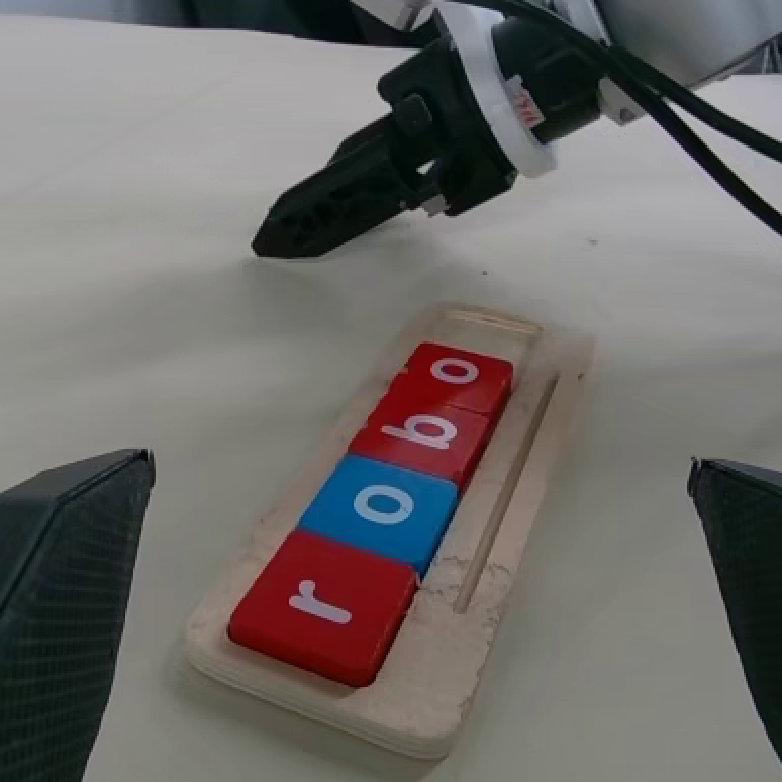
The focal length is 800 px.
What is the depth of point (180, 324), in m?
0.310
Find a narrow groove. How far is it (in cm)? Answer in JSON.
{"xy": [536, 423], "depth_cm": 25.3}
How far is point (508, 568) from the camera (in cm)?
19.9
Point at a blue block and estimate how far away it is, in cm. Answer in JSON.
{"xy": [388, 510], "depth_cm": 20.6}
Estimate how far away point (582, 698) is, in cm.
18.1
